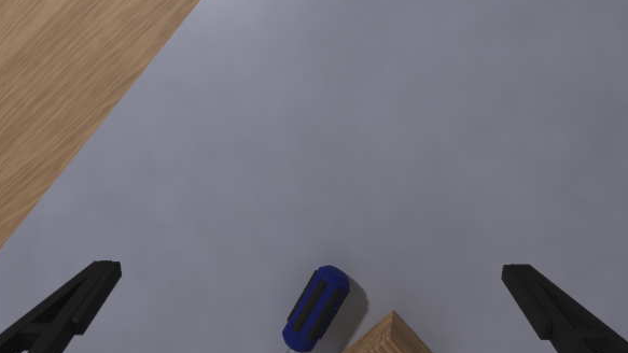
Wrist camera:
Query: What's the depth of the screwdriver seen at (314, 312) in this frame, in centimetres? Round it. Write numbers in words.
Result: twenty-five centimetres
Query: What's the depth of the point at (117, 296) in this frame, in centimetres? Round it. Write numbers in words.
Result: twenty-eight centimetres
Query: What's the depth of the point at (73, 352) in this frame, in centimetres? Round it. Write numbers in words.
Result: twenty-nine centimetres
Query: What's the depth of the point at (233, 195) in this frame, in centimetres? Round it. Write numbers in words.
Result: twenty-seven centimetres
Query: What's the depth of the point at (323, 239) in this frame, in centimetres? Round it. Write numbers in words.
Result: twenty-six centimetres
